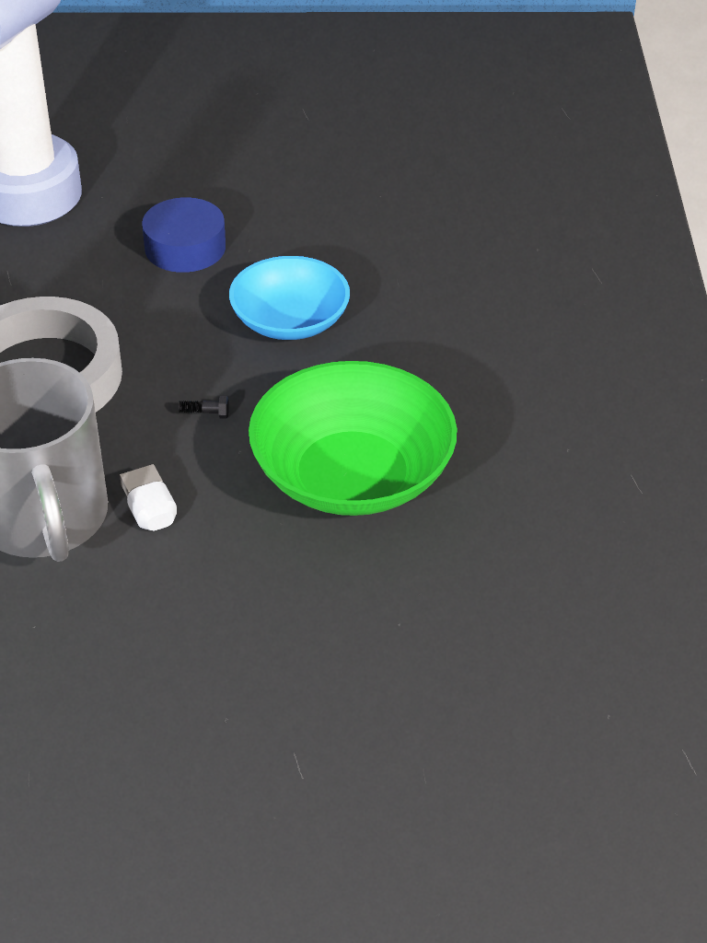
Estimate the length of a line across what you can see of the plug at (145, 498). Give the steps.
Physical size ≈ 2.4 cm
Edge pixels: (130, 507), (167, 488)
Size in the image = √((167 − 130)² + (507 − 488)²) = 42 px
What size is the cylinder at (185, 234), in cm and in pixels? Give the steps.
Physical size ≈ 5.6 cm
Edge pixels: (143, 239), (224, 230)
Size in the image = √((224 − 143)² + (239 − 230)²) = 81 px
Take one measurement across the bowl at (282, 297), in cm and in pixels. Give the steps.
Physical size ≈ 7.8 cm
Edge pixels: (229, 297), (348, 297)
Size in the image = 348 − 229 = 119 px
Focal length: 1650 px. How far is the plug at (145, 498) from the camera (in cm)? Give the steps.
Depth = focal length × physical size / size in the image = 1650 × 2.4 / 42 = 94.3 cm
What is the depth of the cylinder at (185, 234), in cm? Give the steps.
Depth = focal length × physical size / size in the image = 1650 × 5.6 / 81 = 114.1 cm
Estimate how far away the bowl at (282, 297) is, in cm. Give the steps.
Depth = focal length × physical size / size in the image = 1650 × 7.8 / 119 = 108.2 cm
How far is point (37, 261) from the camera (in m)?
1.149
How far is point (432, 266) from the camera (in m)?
1.148
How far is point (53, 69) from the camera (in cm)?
132.6
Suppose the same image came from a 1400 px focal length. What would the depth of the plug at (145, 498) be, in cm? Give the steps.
Depth = focal length × physical size / size in the image = 1400 × 2.4 / 42 = 80.0 cm
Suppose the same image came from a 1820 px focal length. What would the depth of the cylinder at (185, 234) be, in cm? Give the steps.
Depth = focal length × physical size / size in the image = 1820 × 5.6 / 81 = 125.8 cm
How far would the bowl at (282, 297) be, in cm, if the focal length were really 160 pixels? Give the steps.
Depth = focal length × physical size / size in the image = 160 × 7.8 / 119 = 10.5 cm
